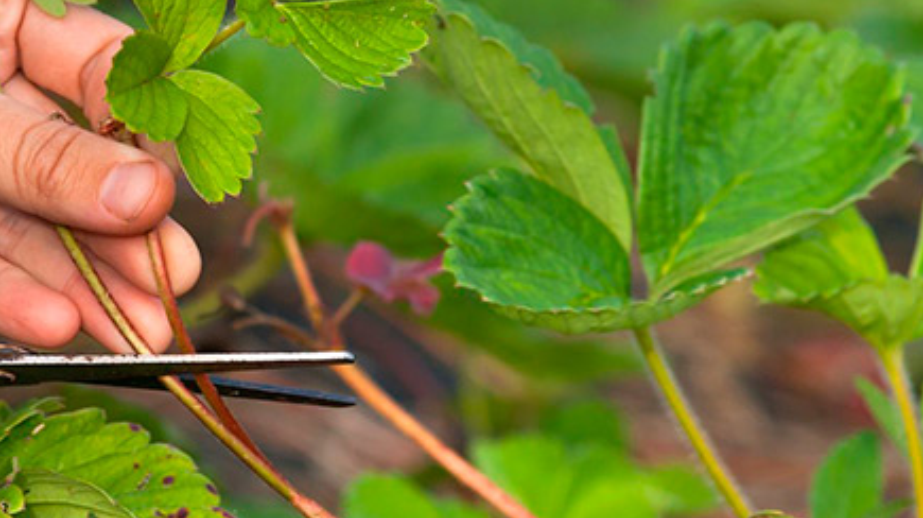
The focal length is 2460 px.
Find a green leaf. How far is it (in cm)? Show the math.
Pixel: (552, 260)
Edges: (453, 217), (682, 311)
Size in the image = sqrt((682 - 453)^2 + (311 - 217)^2) = 248 px
Physical size ≈ 5.2 cm
Depth = focal length * physical size / size in the image = 2460 * 5.2 / 248 = 51.6 cm
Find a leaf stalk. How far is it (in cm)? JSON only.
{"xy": [506, 499], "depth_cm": 52.6}
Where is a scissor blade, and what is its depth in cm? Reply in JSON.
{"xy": [94, 368], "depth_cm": 48.6}
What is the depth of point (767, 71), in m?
0.55
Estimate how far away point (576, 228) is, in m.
0.53
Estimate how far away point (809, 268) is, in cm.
54.8
